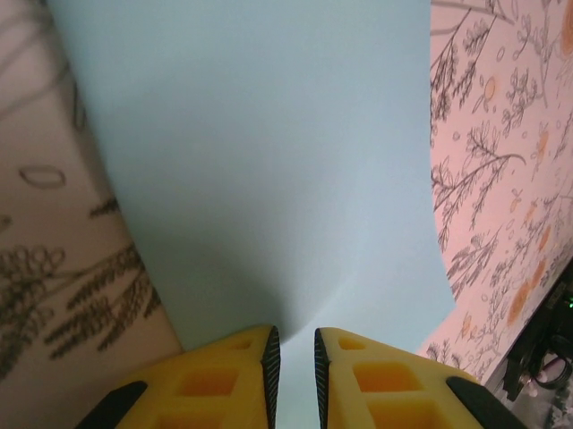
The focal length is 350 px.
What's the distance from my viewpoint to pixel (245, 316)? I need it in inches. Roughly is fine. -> 3 inches
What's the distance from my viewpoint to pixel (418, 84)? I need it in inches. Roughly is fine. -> 4 inches
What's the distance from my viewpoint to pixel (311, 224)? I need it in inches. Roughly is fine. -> 4 inches
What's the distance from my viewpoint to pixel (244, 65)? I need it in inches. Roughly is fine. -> 3 inches
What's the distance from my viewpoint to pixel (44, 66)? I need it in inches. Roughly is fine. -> 2 inches
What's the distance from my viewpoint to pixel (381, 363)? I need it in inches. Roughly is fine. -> 3 inches
